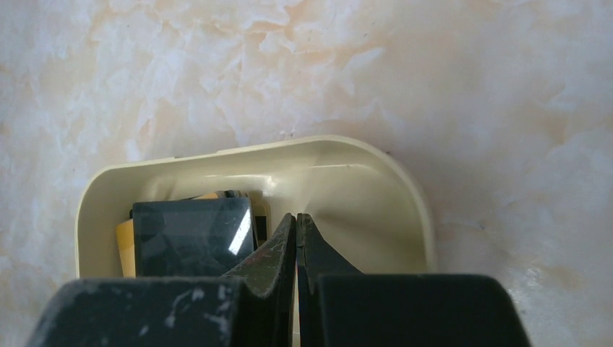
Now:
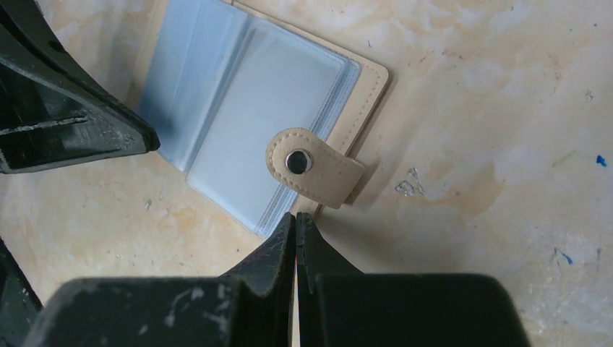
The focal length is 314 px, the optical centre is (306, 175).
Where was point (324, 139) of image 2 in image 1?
out of view
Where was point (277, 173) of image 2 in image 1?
moved
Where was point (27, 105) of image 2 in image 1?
out of view
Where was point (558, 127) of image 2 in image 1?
out of view
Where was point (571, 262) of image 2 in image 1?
out of view
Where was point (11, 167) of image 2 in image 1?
moved
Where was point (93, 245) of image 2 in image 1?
out of view
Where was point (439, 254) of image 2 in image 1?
out of view
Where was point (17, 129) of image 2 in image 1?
out of view
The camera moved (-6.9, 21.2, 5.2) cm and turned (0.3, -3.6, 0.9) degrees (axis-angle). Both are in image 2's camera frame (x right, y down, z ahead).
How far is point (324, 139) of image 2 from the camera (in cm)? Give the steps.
In image 1: out of view, so can't triangulate
Estimated depth ≈ 14.9 cm
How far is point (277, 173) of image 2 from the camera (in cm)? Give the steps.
In image 1: it moved, so can't triangulate
Estimated depth ≈ 11.5 cm
